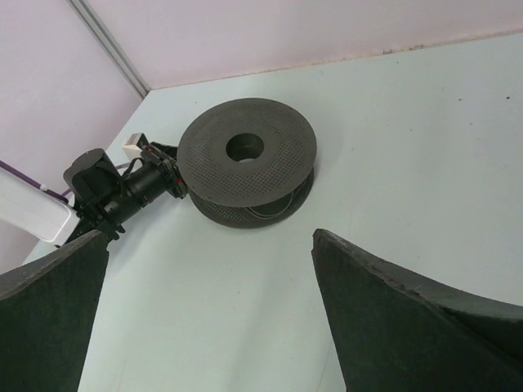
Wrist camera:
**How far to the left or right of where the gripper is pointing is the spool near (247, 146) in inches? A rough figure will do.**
2 inches right

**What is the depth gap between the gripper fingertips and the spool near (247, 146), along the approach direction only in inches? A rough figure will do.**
13 inches

